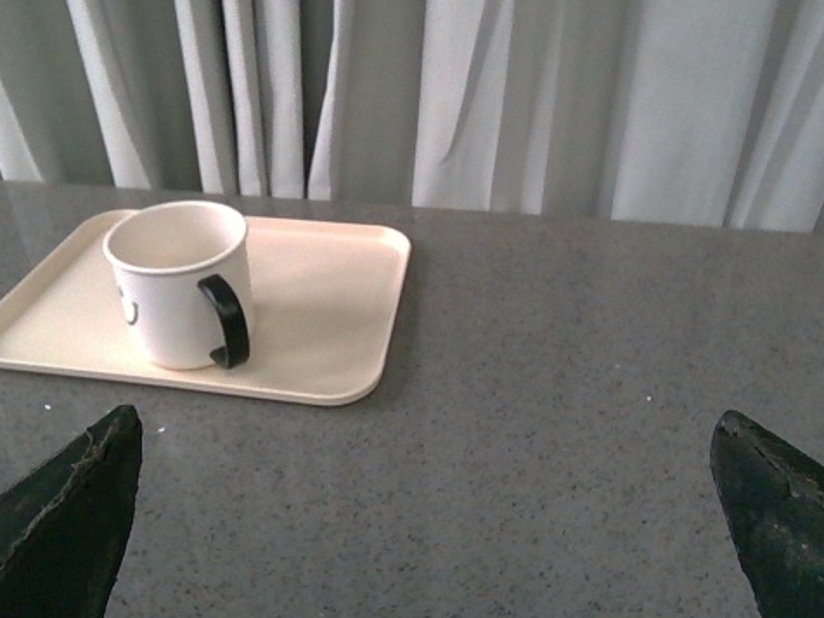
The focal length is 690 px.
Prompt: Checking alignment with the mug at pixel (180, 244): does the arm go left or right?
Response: left

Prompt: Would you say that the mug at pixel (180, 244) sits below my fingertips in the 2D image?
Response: no

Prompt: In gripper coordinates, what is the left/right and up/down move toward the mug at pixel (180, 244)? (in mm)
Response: 150 to the left and 167 down

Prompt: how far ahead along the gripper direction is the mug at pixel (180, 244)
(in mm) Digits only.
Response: 377

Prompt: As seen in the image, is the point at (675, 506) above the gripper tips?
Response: no

